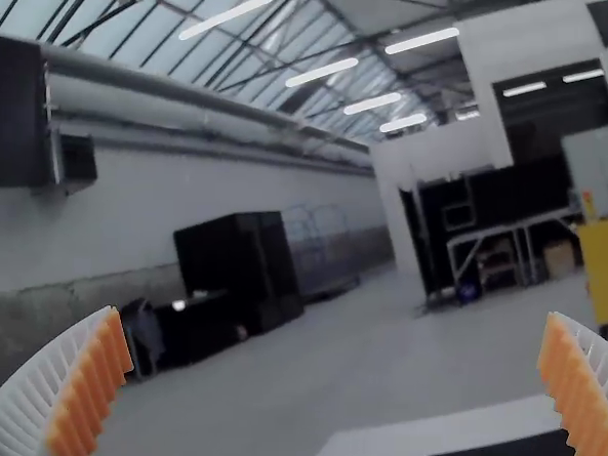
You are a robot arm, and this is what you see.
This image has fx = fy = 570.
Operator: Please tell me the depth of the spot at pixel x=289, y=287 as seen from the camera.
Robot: 793.1 centimetres.
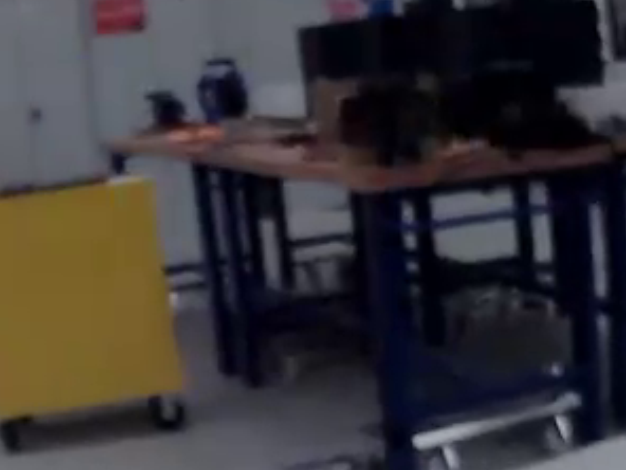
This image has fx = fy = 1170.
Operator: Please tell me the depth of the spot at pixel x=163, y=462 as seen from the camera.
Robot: 381.5 centimetres.
